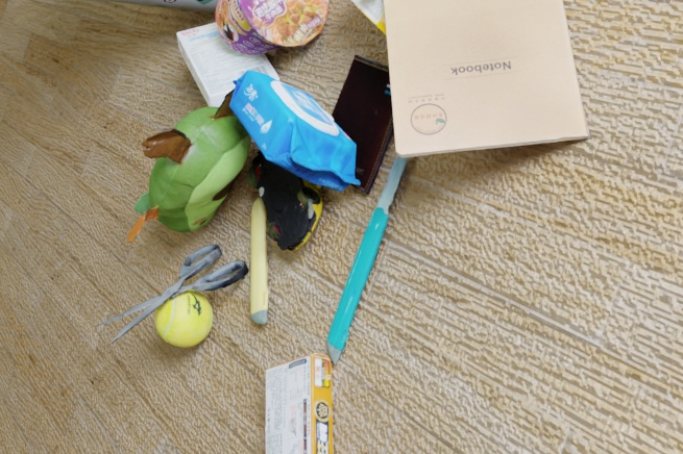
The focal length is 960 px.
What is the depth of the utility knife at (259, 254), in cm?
102.8
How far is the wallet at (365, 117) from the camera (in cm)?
94.5
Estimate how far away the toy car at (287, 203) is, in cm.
99.5
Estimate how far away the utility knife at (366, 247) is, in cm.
88.4
